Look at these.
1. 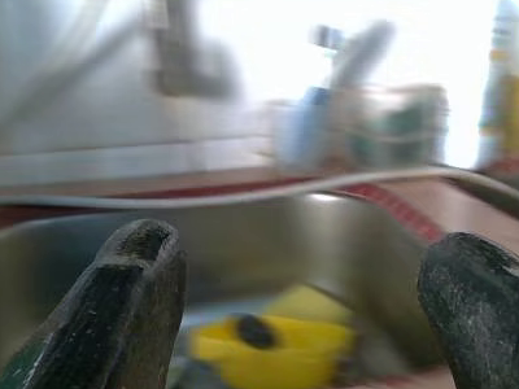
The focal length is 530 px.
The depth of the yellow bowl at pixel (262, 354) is 0.413 meters.
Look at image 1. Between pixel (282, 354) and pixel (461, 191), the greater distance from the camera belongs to pixel (461, 191).
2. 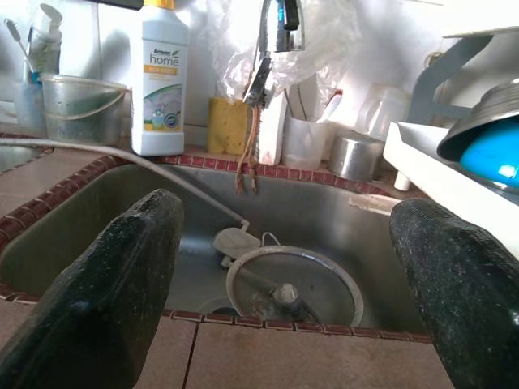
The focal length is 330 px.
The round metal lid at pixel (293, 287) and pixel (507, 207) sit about 0.278 meters from each other.
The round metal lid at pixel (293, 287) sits 0.454 meters from the camera.
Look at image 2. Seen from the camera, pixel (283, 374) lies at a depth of 0.174 meters.
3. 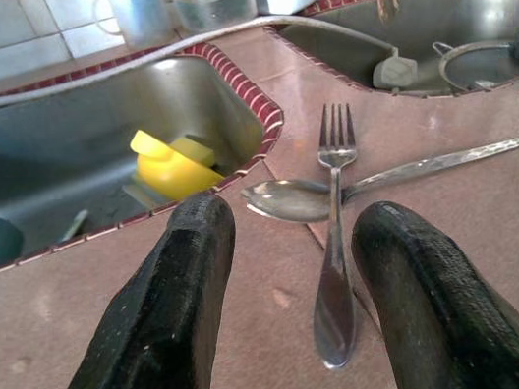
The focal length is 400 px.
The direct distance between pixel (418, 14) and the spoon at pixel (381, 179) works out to 0.482 meters.
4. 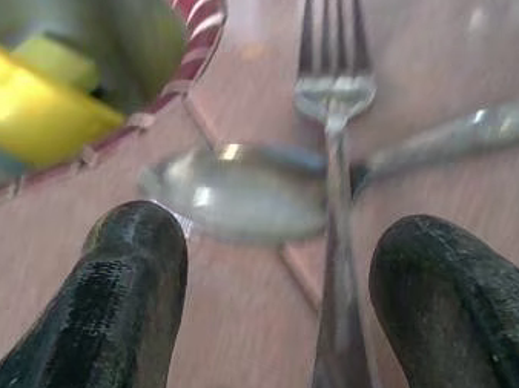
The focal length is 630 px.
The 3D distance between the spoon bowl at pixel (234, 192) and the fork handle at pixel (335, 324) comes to 0.046 meters.
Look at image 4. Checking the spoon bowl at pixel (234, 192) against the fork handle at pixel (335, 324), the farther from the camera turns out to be the spoon bowl.
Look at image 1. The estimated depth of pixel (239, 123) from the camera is 0.613 meters.
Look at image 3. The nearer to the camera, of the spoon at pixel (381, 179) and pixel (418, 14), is the spoon at pixel (381, 179).
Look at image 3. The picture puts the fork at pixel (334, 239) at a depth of 0.194 meters.
